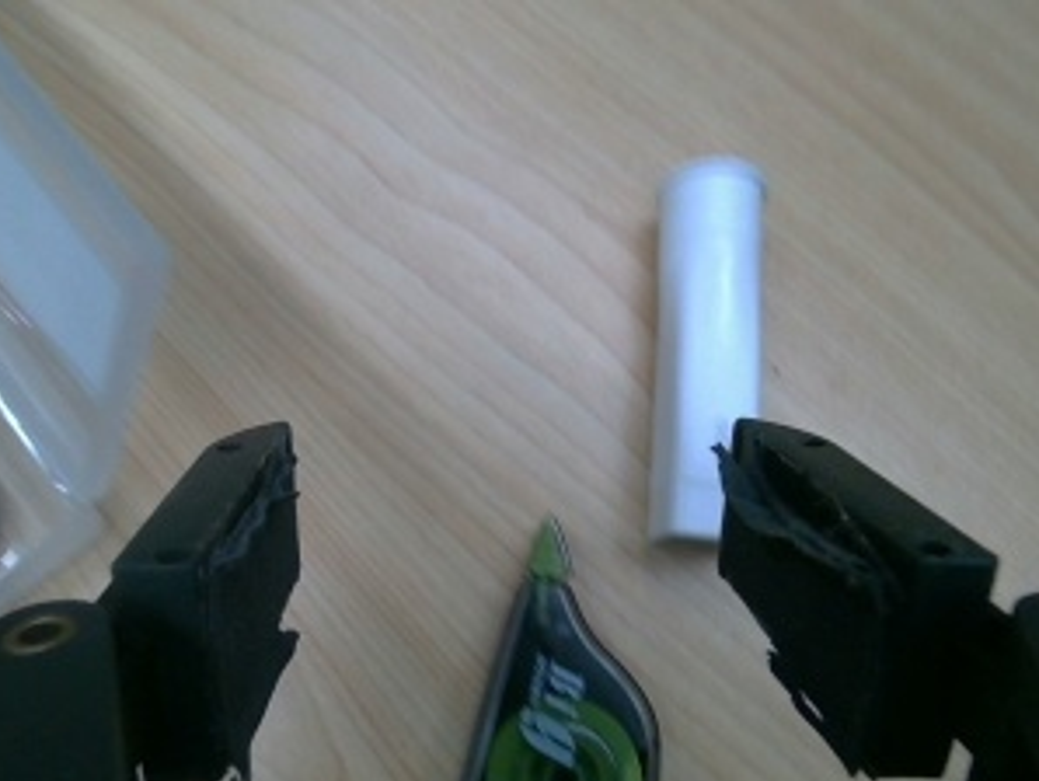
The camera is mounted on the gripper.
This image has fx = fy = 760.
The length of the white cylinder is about 8.9 cm.
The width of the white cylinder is 2.3 cm.
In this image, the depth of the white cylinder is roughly 16.8 cm.
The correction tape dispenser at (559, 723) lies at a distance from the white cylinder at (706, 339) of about 8.8 cm.
